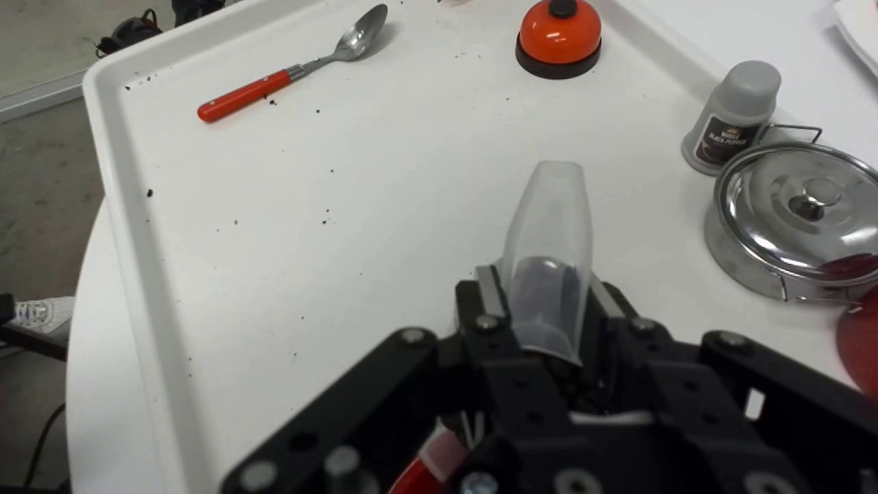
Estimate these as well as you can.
- Test: the pepper shaker at [734, 112] width greater than 90 mm? Reply YES or NO.
- NO
- Identify whichever of the red-handled spoon at [254, 88] and the white tray at [239, 289] lies farther from the camera.
- The red-handled spoon sits farther back.
- What's the depth of the pepper shaker at [734, 112] in this frame? Give it in mm.
- It's roughly 312 mm from the lens.
- i need the depth for the lidded metal pot at [795, 204]
Give it in mm.
- It's about 292 mm away.
- What's the spatial distance between the pepper shaker at [734, 112] and the red-handled spoon at [254, 88]? Give it in mm.
- I get 372 mm.
